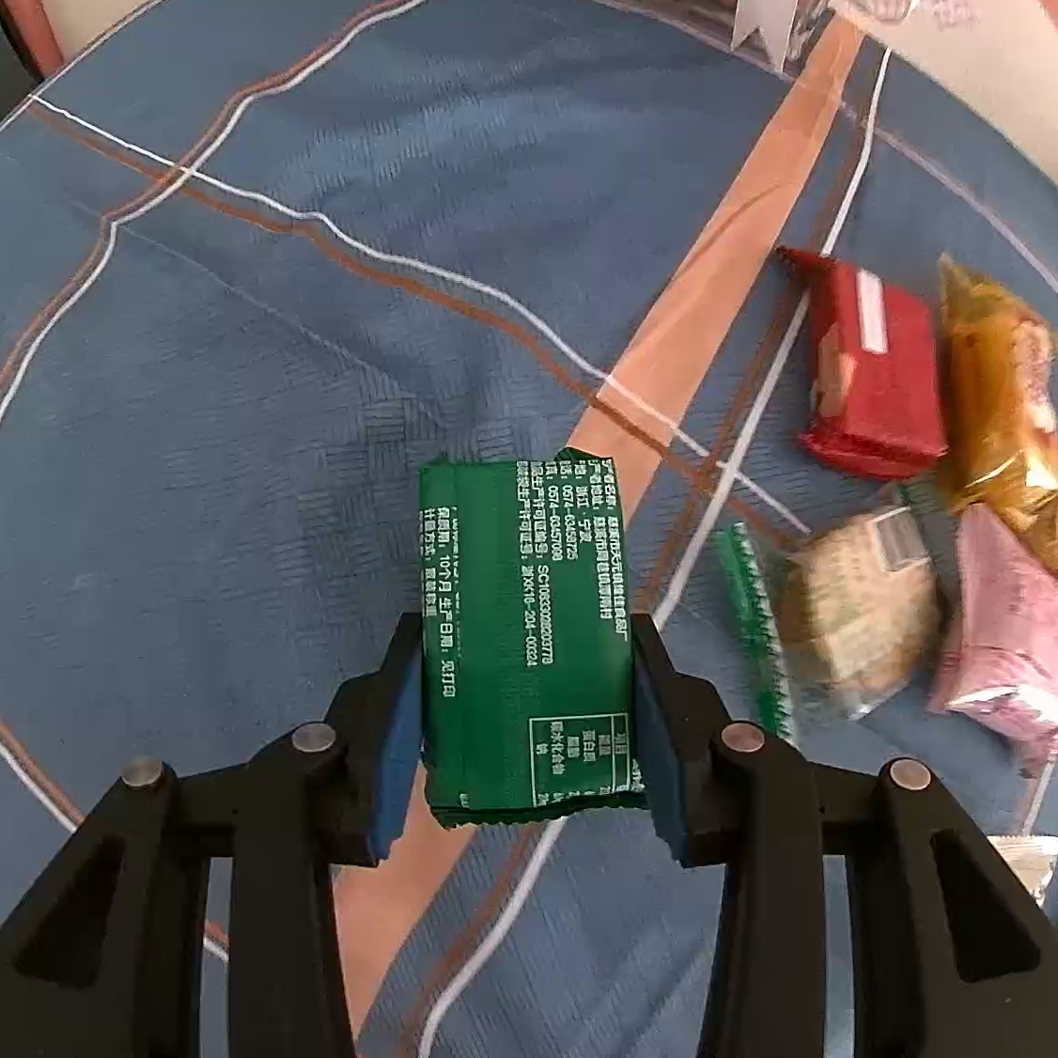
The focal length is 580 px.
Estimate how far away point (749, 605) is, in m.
0.137
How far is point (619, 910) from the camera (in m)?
0.122
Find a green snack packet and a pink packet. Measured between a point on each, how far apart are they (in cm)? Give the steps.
Green snack packet: pixel (521, 542), depth ≈ 10.8 cm
Pink packet: pixel (995, 652), depth ≈ 11.0 cm
Offset across the image ≈ 13.0 cm
Depth offset = 11.0 - 10.8 = 0.2 cm
Distance = √(offset across the image² + depth offset²) = √(13.0² + 0.2²) = 13.0 cm
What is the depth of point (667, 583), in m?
0.147
